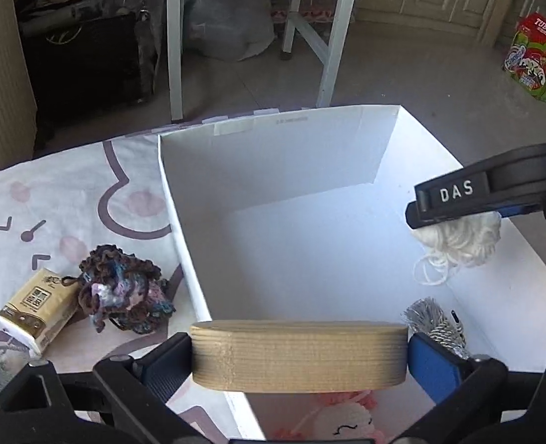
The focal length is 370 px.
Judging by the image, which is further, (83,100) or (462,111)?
(462,111)

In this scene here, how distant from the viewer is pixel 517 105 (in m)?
1.137

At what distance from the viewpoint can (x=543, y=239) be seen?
0.664m

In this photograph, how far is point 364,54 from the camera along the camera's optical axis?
46.01 inches

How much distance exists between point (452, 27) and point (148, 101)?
1.608 meters

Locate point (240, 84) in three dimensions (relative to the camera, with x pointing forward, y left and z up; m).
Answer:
(0.933, 0.089, 0.364)

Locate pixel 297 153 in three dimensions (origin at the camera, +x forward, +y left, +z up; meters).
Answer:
(0.373, -0.024, 0.070)

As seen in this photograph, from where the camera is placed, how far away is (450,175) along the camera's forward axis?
145 mm

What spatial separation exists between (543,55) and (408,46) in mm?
606

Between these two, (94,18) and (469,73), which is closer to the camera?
(94,18)

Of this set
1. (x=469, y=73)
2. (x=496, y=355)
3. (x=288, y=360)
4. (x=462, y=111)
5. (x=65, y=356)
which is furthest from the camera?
(x=469, y=73)

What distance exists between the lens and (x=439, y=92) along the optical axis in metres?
1.057

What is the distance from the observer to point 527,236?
66.3 centimetres

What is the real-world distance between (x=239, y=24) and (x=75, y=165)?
0.728m

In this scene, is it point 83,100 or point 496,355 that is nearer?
point 496,355

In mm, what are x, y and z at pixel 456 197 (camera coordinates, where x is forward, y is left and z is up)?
(142, -76, 11)

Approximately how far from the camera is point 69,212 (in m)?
0.379

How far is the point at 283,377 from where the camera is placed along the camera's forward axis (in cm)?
12.2

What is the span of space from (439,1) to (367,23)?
0.454 m

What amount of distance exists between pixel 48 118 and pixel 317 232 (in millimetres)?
707

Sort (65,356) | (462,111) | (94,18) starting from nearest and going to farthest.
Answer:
(65,356) → (94,18) → (462,111)

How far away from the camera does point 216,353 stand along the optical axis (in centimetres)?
12.5

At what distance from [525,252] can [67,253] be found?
1.422ft
